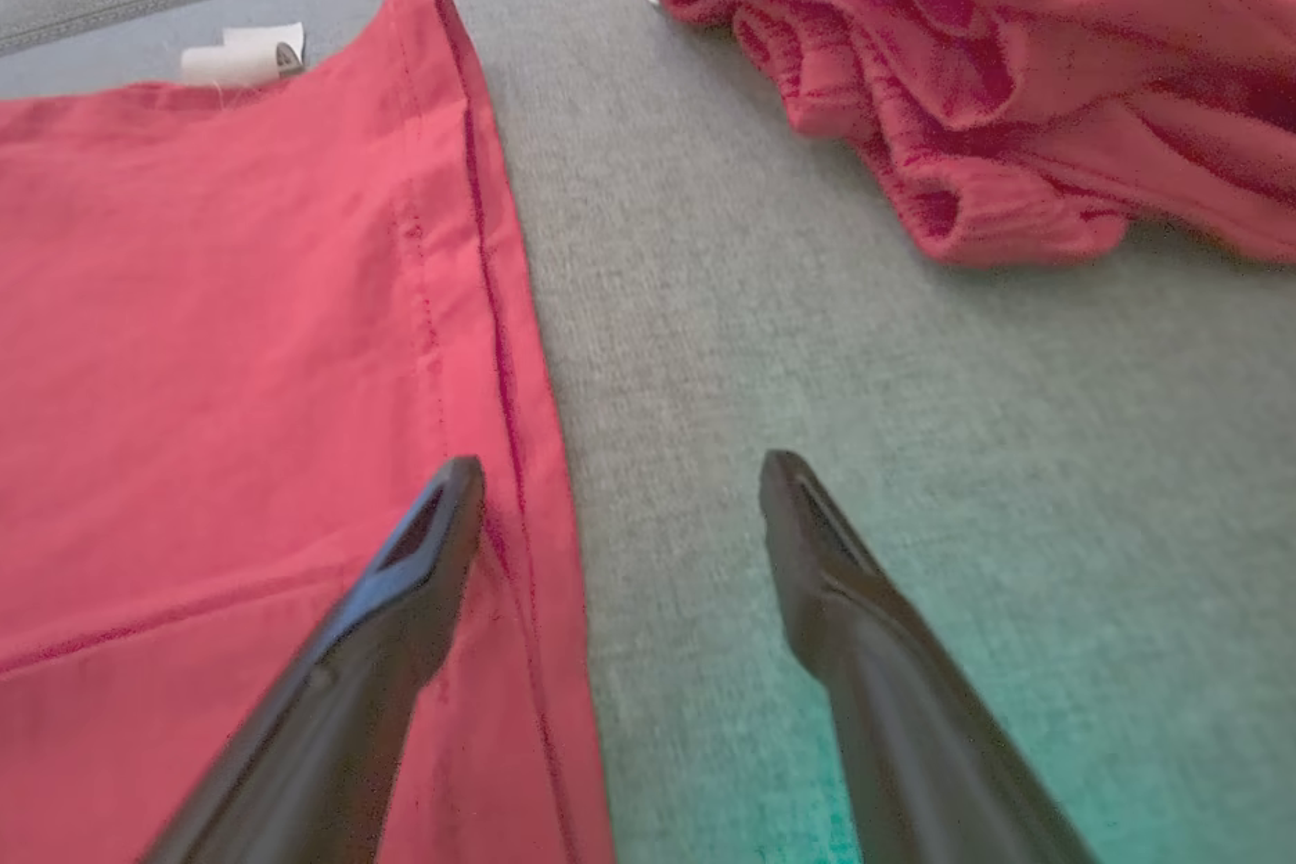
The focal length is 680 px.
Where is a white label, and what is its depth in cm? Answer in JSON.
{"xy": [243, 54], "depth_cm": 18.3}
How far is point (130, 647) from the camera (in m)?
0.102
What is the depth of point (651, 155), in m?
0.160
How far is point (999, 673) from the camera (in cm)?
9.4
